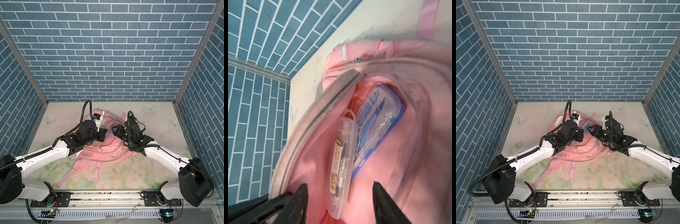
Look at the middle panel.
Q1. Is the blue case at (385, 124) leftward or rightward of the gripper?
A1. Right.

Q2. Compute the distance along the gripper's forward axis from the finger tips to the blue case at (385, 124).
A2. 3.0in.

